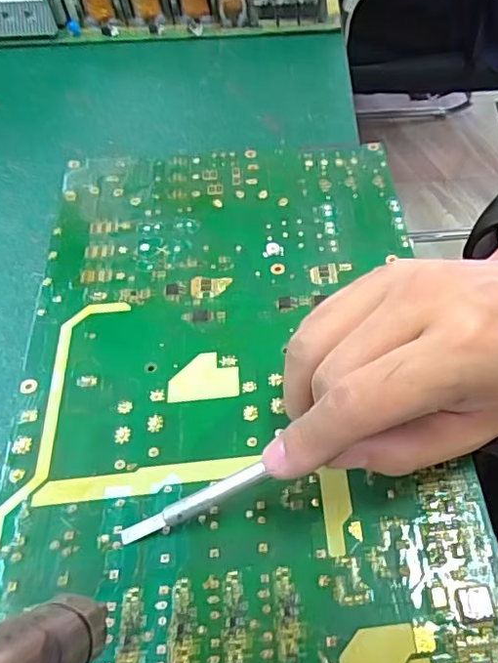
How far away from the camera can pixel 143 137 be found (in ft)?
1.473

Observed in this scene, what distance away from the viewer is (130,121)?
1.524 feet

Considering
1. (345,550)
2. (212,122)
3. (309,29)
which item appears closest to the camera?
(345,550)

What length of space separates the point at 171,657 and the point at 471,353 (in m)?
0.147

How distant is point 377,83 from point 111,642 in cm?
117.4

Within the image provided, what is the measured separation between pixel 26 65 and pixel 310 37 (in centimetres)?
24.7

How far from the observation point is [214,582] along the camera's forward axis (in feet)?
0.667

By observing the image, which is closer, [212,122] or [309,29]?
[212,122]

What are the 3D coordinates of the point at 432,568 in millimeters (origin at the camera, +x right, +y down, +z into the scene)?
(69, 90, 194)

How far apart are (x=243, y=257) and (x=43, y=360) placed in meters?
0.113

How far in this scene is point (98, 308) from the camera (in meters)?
0.296

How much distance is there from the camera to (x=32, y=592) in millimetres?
212

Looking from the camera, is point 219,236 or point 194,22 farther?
point 194,22

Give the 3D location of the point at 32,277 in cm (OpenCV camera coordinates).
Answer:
(-12.9, -3.1, 36.6)

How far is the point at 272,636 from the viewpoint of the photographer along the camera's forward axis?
190 millimetres

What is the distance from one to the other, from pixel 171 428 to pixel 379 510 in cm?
9.7

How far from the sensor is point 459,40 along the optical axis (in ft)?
3.549

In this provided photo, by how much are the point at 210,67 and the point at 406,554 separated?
44.2 centimetres

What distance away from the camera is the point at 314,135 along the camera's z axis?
429 mm

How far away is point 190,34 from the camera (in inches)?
21.11

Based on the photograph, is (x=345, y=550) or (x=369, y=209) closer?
(x=345, y=550)

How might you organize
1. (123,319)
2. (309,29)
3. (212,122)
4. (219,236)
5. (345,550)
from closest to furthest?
1. (345,550)
2. (123,319)
3. (219,236)
4. (212,122)
5. (309,29)

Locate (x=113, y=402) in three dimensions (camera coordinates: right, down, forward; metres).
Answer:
(-0.060, 0.033, 0.260)
